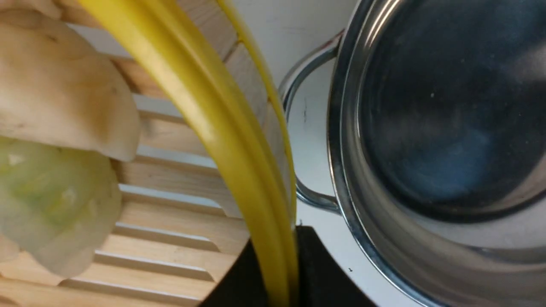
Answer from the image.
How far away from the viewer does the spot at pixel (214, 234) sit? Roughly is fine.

approximately 12cm

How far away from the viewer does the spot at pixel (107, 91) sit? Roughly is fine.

approximately 10cm

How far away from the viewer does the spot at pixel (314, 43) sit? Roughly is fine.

approximately 26cm

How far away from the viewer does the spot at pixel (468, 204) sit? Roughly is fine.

approximately 28cm

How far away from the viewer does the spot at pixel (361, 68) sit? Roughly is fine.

approximately 20cm

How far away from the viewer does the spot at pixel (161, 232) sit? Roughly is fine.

approximately 12cm

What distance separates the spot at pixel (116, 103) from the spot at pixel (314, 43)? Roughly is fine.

approximately 19cm

